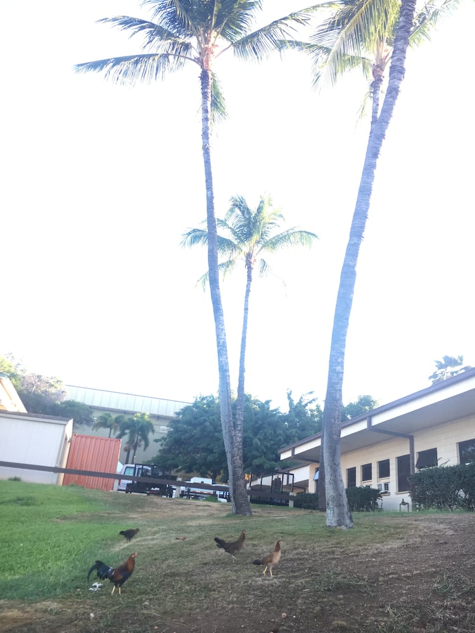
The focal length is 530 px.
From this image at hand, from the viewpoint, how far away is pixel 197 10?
620 inches

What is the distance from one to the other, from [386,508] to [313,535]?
12.8 metres

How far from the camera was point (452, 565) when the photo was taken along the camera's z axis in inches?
253

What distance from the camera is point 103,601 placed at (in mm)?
6164

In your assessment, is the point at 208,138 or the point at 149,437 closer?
the point at 208,138

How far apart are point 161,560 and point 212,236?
33.2 ft

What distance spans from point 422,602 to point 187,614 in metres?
2.46

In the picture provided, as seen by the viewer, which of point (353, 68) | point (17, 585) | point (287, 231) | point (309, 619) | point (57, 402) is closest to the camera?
point (309, 619)

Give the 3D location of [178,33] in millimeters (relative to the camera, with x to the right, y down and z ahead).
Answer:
(-1841, -8810, 16453)

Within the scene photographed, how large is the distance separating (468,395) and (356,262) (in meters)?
5.53

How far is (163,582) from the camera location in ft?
22.3

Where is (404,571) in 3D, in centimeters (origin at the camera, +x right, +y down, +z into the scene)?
(201, 306, 636)

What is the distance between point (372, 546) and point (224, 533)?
136 inches

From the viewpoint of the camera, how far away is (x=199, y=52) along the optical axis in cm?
1664

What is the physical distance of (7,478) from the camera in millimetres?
21156

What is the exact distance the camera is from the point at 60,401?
57.3 m

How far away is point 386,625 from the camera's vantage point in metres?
5.01

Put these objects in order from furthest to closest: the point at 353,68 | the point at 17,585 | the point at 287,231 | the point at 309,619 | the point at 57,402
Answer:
the point at 57,402 → the point at 287,231 → the point at 353,68 → the point at 17,585 → the point at 309,619

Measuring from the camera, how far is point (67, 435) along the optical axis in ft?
78.4

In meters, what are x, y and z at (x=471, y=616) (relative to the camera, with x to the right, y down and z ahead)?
(2.24, 2.87, 5.06)

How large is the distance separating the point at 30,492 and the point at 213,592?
12830 millimetres

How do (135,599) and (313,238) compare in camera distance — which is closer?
(135,599)

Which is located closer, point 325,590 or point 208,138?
point 325,590
